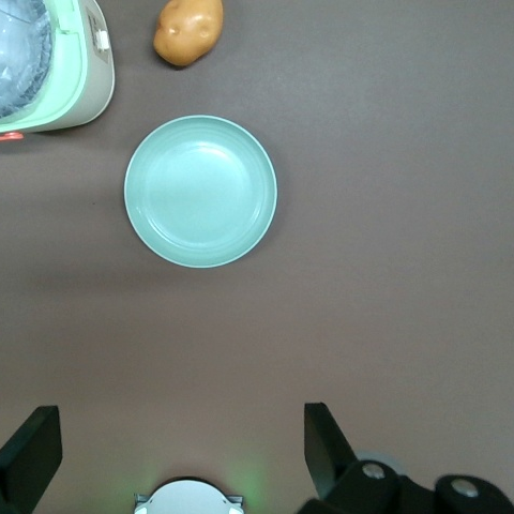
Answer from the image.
remaining TCP advance to the plate at (199, 182):
0.408 metres
Own-frame vertical fingertip shift toward the small orange-brown potato at (190, 24):
up
